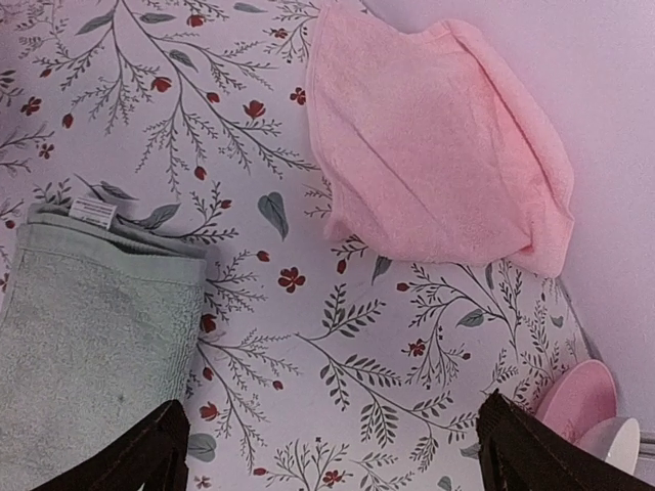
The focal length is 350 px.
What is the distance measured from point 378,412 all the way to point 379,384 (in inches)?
0.84

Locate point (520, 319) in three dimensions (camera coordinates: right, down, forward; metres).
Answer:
(0.181, 0.072, 0.291)

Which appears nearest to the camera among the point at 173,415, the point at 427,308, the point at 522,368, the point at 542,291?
the point at 173,415

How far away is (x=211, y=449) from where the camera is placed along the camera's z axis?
0.597ft

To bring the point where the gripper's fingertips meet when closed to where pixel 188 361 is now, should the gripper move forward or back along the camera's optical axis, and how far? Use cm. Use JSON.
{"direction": "forward", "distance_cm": 9.6}

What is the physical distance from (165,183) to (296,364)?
14.4 cm

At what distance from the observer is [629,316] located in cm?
28.3

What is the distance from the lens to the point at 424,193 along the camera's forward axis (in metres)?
0.259

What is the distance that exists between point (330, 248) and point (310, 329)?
0.186 feet

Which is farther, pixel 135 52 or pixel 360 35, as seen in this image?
pixel 360 35

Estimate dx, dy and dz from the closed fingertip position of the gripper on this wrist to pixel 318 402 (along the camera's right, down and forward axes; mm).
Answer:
(-8, 52, 119)

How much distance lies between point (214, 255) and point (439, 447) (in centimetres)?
22.4

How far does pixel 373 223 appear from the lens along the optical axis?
0.227m

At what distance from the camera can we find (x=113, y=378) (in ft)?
0.560

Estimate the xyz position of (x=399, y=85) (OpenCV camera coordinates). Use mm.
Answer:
(58, -131, 265)

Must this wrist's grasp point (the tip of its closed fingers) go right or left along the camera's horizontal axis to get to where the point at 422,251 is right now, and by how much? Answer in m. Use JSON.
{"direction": "right", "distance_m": 0.065}

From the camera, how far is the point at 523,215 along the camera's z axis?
0.956 feet

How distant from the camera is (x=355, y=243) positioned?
0.806ft

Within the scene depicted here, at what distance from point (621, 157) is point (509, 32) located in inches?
5.78

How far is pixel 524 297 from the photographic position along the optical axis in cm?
29.9

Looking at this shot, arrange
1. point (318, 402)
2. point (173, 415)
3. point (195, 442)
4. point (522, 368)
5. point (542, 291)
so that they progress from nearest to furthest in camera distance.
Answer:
1. point (173, 415)
2. point (195, 442)
3. point (318, 402)
4. point (522, 368)
5. point (542, 291)

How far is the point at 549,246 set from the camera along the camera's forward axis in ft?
0.975

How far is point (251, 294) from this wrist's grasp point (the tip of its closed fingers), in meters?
0.131

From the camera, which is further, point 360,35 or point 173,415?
point 360,35

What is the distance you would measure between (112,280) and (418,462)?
25.2 centimetres

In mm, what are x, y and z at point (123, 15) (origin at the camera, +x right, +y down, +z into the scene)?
(-174, -192, 215)

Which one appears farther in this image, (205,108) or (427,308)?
(427,308)
